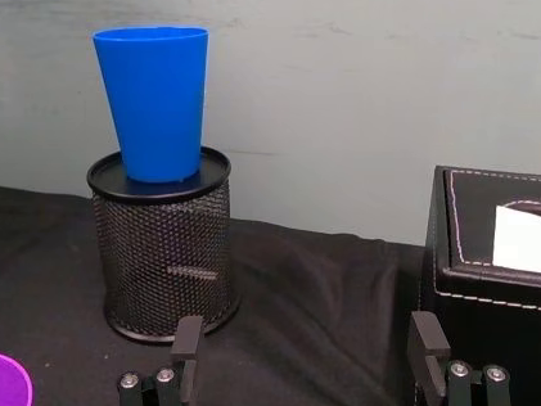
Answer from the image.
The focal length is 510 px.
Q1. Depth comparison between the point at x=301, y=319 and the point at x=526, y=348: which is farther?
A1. the point at x=301, y=319

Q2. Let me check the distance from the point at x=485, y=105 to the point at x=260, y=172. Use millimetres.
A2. 324 mm

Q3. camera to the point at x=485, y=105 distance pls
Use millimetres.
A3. 634 mm

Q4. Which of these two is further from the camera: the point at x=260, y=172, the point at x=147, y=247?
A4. the point at x=260, y=172

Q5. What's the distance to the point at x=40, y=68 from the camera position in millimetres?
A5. 783 mm

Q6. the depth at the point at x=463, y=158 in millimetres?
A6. 671 mm

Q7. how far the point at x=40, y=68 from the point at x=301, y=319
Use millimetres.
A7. 662 mm

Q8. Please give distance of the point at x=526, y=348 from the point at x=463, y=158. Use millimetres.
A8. 505 mm

